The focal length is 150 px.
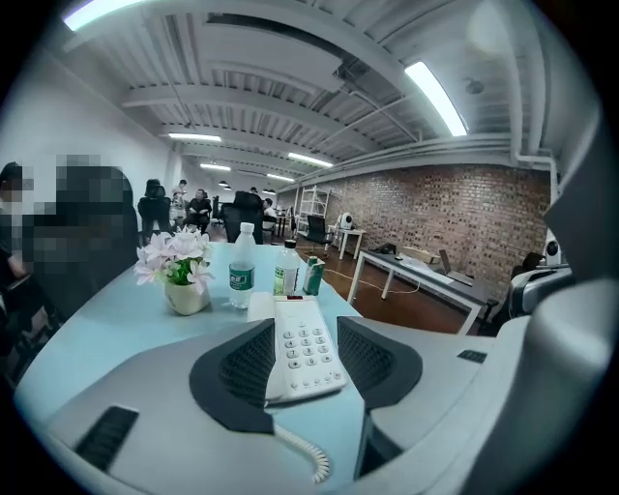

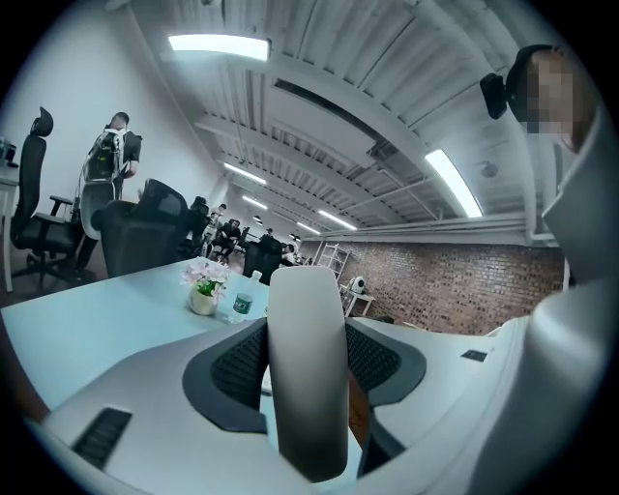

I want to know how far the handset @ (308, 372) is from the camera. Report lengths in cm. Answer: 7 cm
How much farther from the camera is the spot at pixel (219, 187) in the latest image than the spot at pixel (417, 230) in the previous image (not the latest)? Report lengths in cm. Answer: 164 cm
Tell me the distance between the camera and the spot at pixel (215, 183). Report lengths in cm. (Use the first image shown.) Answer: 464 cm
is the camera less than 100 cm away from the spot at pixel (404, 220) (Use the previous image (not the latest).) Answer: no
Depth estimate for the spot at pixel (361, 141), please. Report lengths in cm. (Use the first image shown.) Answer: 286 cm
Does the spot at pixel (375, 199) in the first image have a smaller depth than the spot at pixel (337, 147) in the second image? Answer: no
